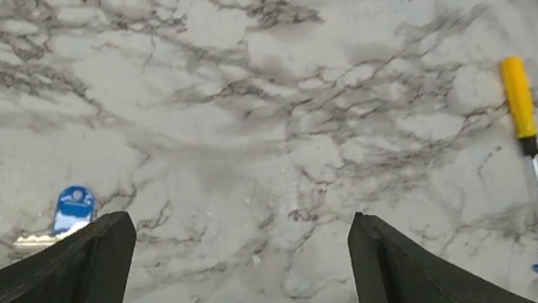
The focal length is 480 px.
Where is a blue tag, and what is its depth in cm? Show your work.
Position in the image: (76, 208)
Edges: (73, 186), (73, 225)
Size in pixels = 225 - 186 = 39 px
True size ≈ 2.6 cm
Distance from the camera = focal length × true size / size in pixels = 480 × 2.6 / 39 = 32.0 cm
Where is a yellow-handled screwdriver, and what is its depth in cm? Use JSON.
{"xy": [515, 78], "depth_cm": 46.6}
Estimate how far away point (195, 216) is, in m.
0.342
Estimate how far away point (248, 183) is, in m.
0.360
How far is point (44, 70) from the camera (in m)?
0.323
